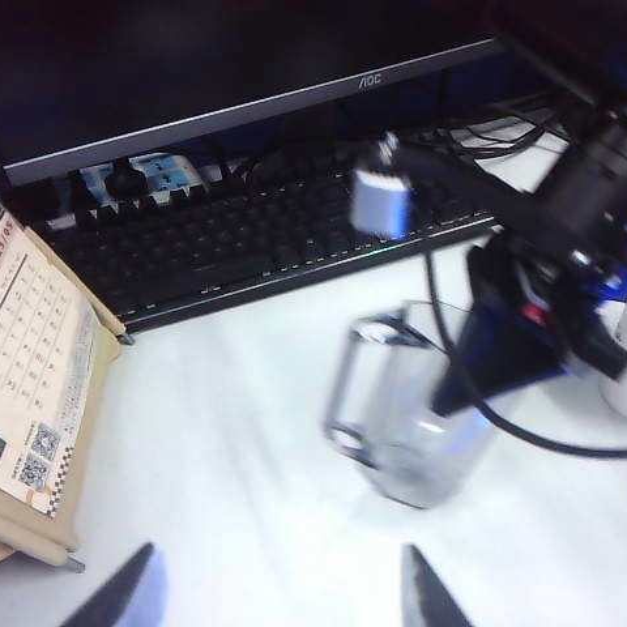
### Which side of the image centre is crowded by the beige desk calendar, right or left?
left

### Would a small move of the gripper to the camera's right take it farther from the beige desk calendar?
yes

